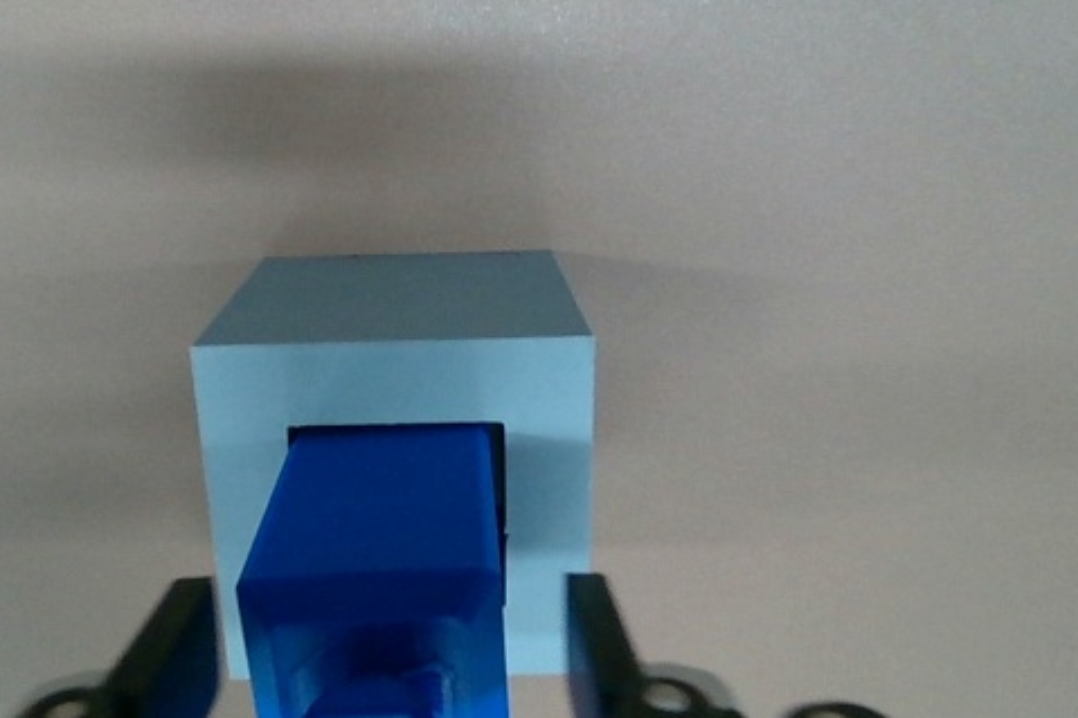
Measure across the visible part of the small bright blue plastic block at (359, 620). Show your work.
Physical size ≈ 4.3 cm
Edges: (244, 623), (501, 617)
Apparent size = √((501 - 244)² + (623 - 617)²) = 257 px
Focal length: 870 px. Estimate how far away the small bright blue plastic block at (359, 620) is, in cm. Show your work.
Distance from the camera = focal length × physical size / apparent size = 870 × 4.3 / 257 = 14.6 cm
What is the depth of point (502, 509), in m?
0.205
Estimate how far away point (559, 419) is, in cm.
19.7
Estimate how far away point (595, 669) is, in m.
0.112
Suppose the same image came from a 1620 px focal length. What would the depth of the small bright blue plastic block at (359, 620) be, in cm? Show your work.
Distance from the camera = focal length × physical size / apparent size = 1620 × 4.3 / 257 = 27.1 cm
